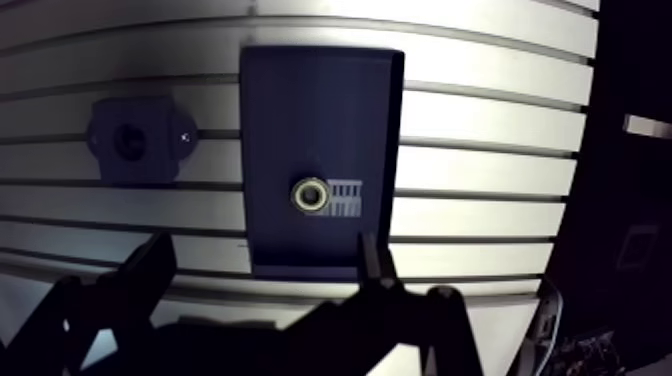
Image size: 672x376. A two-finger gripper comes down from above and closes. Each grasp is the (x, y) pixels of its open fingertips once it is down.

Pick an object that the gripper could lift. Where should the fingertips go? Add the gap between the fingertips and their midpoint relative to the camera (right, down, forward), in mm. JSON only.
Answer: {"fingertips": [[375, 143], [406, 144]], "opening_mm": 27, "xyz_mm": [50, -46, 322]}

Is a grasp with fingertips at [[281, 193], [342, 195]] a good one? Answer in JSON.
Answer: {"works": true}

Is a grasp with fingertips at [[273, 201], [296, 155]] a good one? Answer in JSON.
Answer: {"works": false, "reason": "misses"}

